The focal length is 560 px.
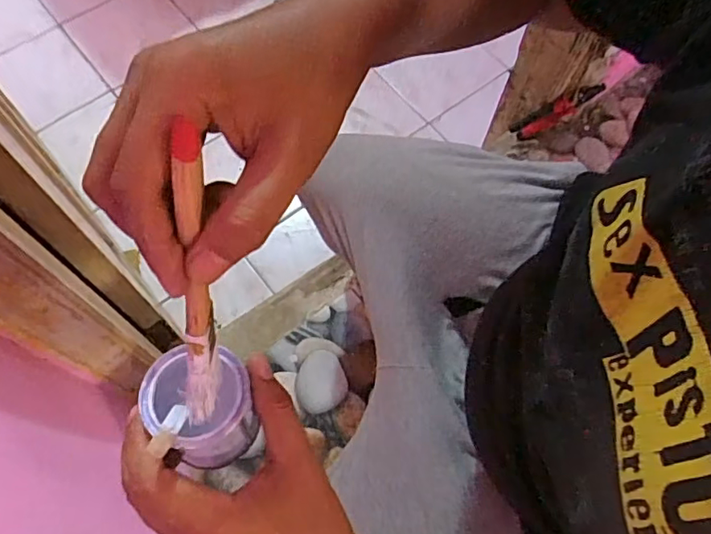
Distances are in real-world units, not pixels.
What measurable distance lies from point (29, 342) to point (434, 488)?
41.1cm

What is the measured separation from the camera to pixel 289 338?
903 mm

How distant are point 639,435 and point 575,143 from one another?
0.887 m

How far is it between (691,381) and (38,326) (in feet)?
1.716

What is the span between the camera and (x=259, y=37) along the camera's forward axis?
0.218 metres

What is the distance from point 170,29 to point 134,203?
1.502 metres

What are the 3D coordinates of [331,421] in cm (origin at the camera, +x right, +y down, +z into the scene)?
(-3.6, 23.5, 85.7)

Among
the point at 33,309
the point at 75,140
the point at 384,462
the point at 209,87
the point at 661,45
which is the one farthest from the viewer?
the point at 75,140

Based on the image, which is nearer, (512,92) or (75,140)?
(512,92)

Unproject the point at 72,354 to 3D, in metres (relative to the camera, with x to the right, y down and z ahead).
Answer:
(-0.302, 0.093, 0.600)

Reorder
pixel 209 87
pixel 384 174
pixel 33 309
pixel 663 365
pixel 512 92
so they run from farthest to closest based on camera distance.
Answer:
pixel 512 92 → pixel 384 174 → pixel 33 309 → pixel 663 365 → pixel 209 87

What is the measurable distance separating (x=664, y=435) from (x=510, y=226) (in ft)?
1.080

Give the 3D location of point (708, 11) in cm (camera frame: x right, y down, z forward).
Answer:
(24.0, -17.3, 38.1)

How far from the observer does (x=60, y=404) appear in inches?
21.37

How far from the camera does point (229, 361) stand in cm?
30.6

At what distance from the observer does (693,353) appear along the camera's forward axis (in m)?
0.272

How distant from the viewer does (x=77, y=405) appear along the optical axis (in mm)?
584

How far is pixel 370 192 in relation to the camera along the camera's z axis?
0.609 m

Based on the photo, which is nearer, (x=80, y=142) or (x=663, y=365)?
(x=663, y=365)

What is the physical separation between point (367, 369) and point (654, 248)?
63.9cm

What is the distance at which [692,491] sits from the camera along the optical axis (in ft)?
0.825

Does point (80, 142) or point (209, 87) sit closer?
point (209, 87)

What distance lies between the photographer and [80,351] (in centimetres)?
60.7
